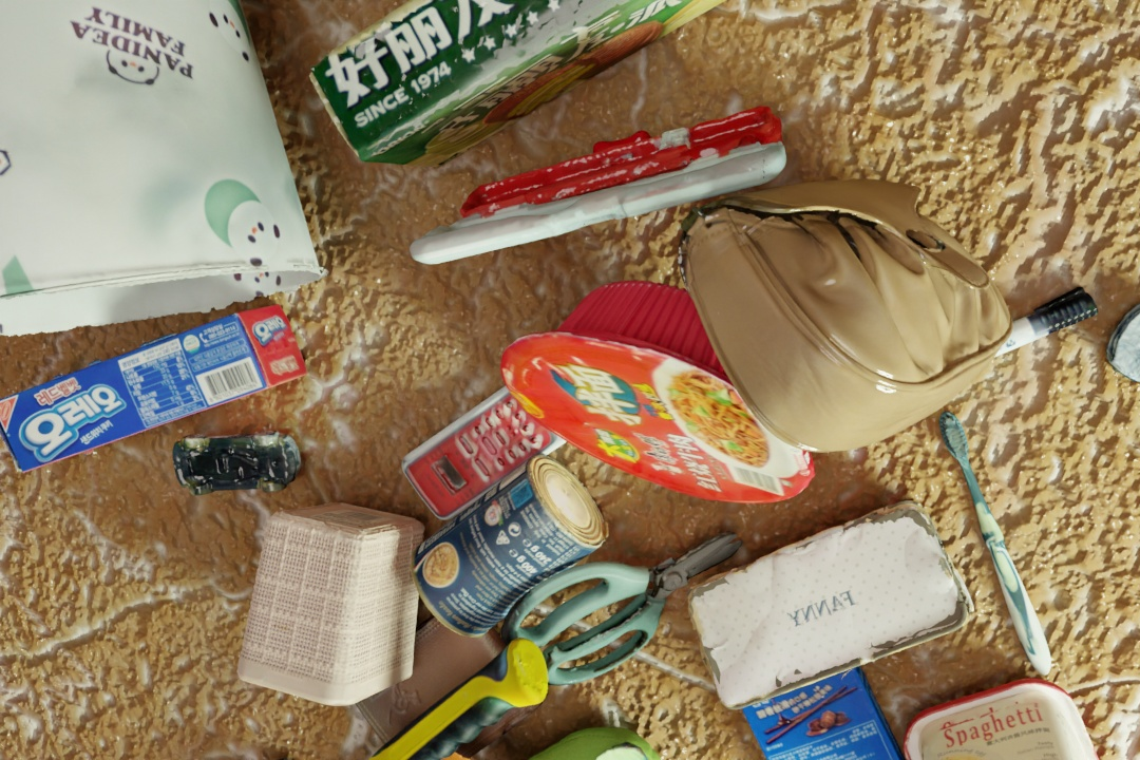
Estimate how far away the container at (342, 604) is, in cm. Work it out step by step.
Opposite edges: (332, 503), (332, 706)
Real size across the view ≈ 13.7 cm
Size in the image = 706 − 503 = 203 px
Focal length ≈ 970 px
Distance from the camera = focal length × real size ÷ size in the image = 970 × 13.7 ÷ 203 = 65.5 cm
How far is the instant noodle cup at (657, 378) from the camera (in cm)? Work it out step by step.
Opposite edges: (603, 285), (769, 503)
Real size across the view ≈ 16.3 cm
Size in the image = √((769 − 603)² + (503 − 285)²) = 274 px
Distance from the camera = focal length × real size ÷ size in the image = 970 × 16.3 ÷ 274 = 57.7 cm
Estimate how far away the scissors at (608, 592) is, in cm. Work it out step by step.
Opposite edges: (545, 660), (735, 534)
Real size across the view ≈ 15.2 cm
Size in the image = √((735 − 545)² + (660 − 534)²) = 228 px
Distance from the camera = focal length × real size ÷ size in the image = 970 × 15.2 ÷ 228 = 64.7 cm
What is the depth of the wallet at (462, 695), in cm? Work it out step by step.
Opposite edges: (361, 701), (542, 701)
Real size across the view ≈ 13.2 cm
Size in the image = 542 − 361 = 181 px
Distance from the camera = focal length × real size ÷ size in the image = 970 × 13.2 ÷ 181 = 70.7 cm
